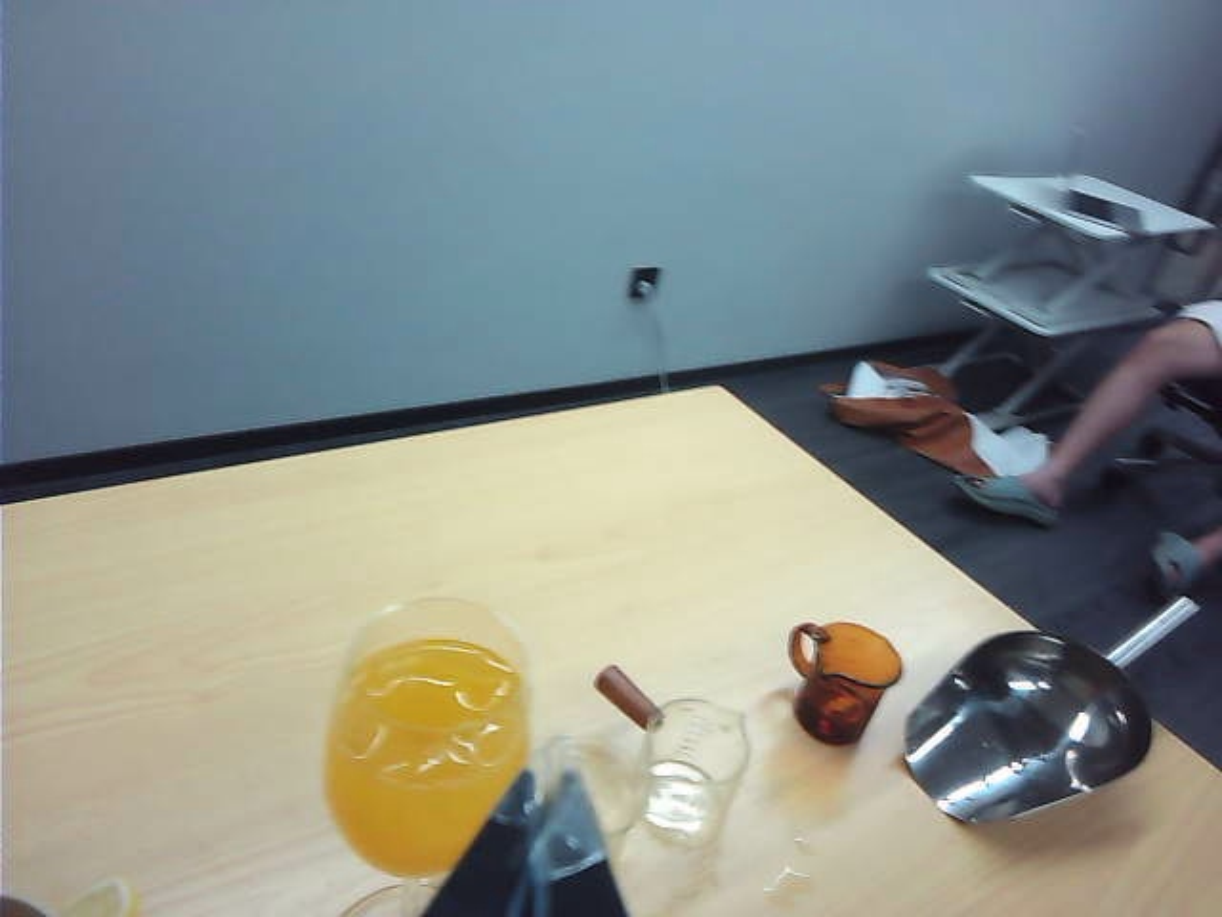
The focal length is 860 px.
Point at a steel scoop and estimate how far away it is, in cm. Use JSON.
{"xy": [1022, 723], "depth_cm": 60.2}
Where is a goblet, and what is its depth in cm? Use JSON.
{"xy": [424, 755], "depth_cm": 29.7}
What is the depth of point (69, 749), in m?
0.47
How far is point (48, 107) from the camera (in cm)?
142.4
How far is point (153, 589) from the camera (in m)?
0.58
